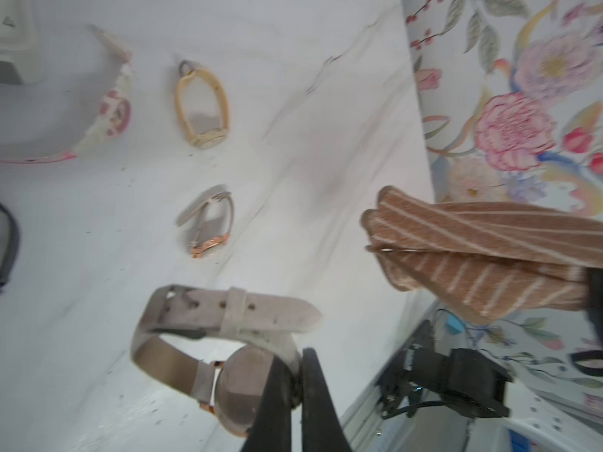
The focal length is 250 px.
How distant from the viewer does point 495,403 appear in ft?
1.20

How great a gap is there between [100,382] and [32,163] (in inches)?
6.29

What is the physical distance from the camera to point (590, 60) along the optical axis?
1.399 ft

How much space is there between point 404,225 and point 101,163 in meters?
0.24

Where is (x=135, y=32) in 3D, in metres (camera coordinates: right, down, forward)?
(-0.145, -0.158, 0.220)

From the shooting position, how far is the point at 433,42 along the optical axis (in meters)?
0.58

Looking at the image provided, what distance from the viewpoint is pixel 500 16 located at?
492 millimetres

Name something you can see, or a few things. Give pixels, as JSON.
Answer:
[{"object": "grey-strapped watch", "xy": [221, 341]}]

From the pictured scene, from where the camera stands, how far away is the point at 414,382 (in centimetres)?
44.7

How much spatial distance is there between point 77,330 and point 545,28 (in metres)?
0.79

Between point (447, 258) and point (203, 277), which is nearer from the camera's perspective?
point (447, 258)

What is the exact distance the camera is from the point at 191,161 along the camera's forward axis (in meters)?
0.25

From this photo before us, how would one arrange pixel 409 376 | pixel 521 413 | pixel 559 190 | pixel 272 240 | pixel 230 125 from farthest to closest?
pixel 559 190 → pixel 409 376 → pixel 521 413 → pixel 272 240 → pixel 230 125

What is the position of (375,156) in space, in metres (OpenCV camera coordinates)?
(0.133, -0.117, 0.451)

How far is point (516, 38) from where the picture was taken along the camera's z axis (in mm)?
484

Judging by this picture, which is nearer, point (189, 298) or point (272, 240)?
point (189, 298)

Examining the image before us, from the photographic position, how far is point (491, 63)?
1.709 ft

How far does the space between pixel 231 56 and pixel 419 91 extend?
539mm
